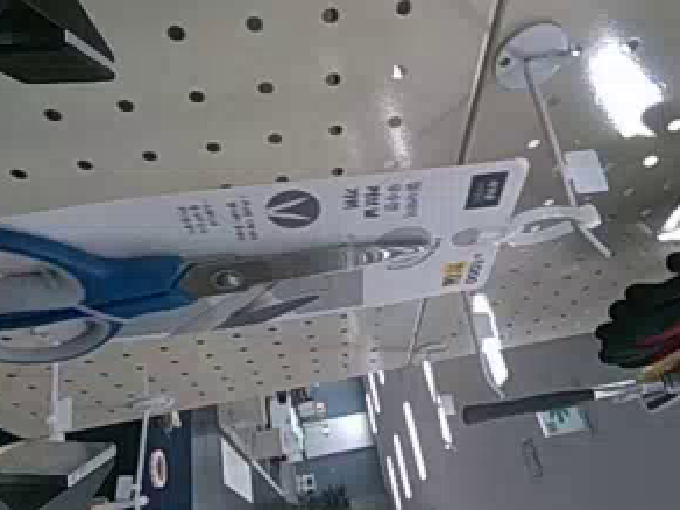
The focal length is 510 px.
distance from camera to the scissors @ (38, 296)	16 centimeters.
